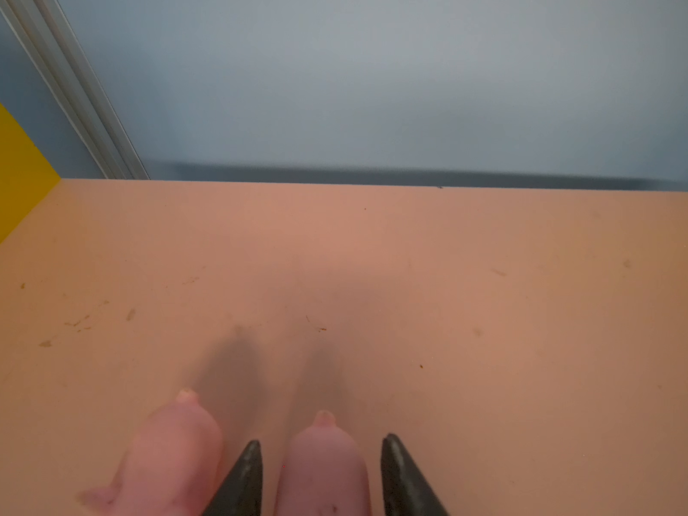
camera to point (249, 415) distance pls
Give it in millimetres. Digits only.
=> 114
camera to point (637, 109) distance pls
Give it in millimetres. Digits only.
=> 264
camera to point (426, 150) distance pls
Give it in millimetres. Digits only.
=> 309
